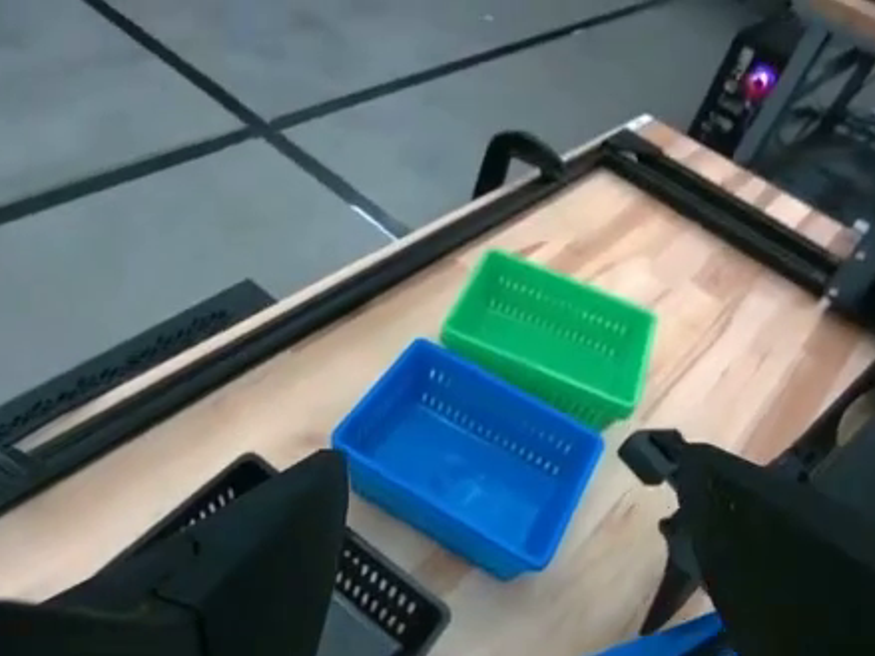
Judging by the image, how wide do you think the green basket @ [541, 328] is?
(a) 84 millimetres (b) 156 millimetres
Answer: b
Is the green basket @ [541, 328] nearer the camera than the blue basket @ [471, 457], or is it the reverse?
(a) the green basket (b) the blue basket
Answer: b
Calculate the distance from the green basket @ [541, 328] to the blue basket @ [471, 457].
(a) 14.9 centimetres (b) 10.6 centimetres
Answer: a
